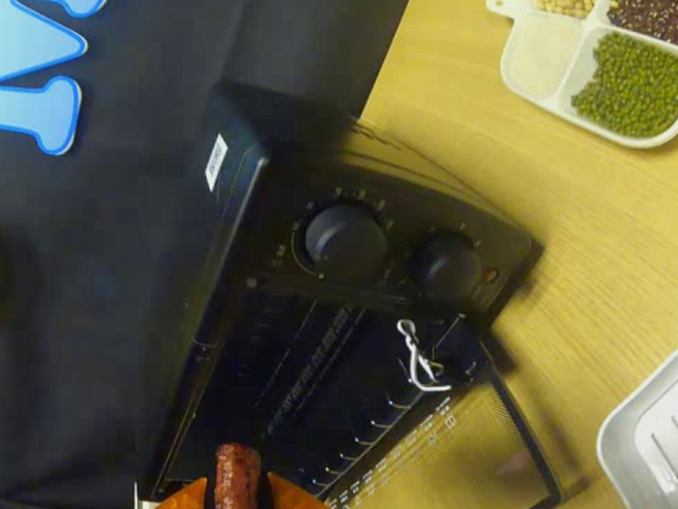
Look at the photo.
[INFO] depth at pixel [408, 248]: 8.8 inches
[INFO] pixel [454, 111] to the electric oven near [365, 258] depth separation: 5.8 inches
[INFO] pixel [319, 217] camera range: 7.6 inches
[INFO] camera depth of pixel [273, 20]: 16.4 inches
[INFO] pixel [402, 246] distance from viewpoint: 8.7 inches
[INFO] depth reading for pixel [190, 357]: 8.8 inches
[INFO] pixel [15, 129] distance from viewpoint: 16.2 inches
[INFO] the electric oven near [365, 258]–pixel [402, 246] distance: 1.2 inches
